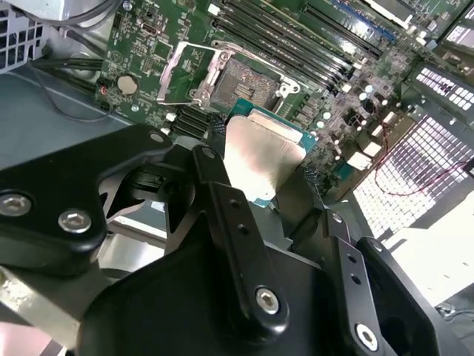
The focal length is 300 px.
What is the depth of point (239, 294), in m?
0.06
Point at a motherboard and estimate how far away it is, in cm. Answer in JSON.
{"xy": [326, 64], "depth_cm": 29.4}
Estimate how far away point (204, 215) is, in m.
0.09
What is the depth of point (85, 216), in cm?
6.3
